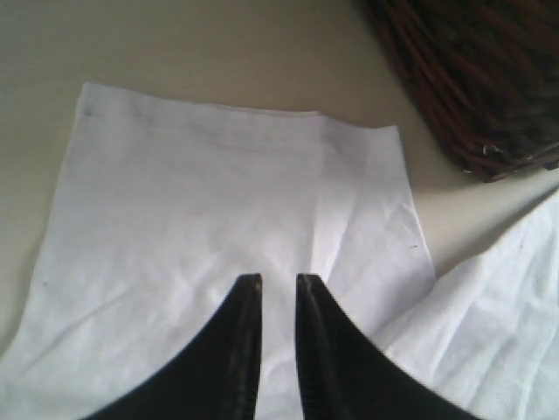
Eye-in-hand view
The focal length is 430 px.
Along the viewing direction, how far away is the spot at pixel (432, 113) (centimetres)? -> 23.7
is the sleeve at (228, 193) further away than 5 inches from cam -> Yep.
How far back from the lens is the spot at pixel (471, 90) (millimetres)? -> 207
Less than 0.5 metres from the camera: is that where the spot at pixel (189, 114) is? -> Yep.
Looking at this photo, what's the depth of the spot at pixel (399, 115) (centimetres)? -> 25.2
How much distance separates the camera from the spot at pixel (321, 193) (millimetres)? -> 223
